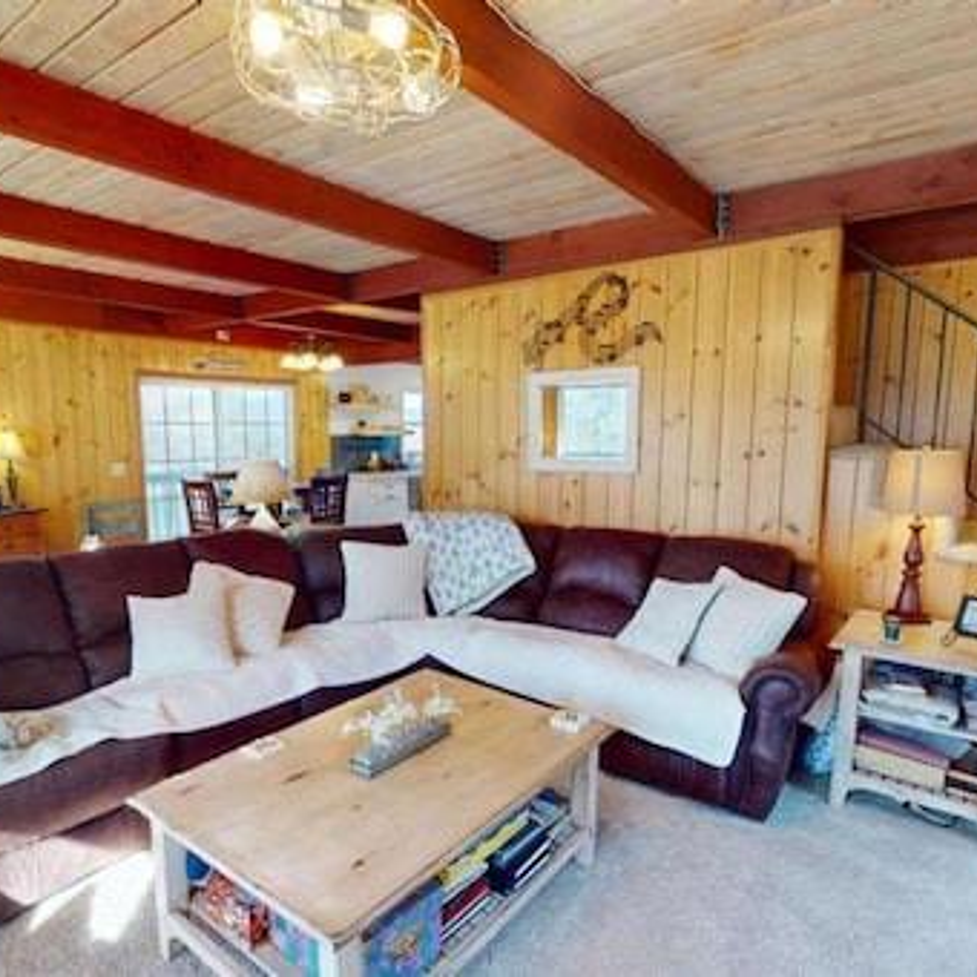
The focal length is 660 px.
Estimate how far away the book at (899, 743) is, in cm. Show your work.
Endpoints: (854, 754), (954, 758)
Real span ~ 36.6 cm
Apparent span = sqrt((954 - 854)**2 + (758 - 754)**2) = 100 px
Depth = focal length * real span / apparent span = 660 * 36.6 / 100 = 241.6 cm
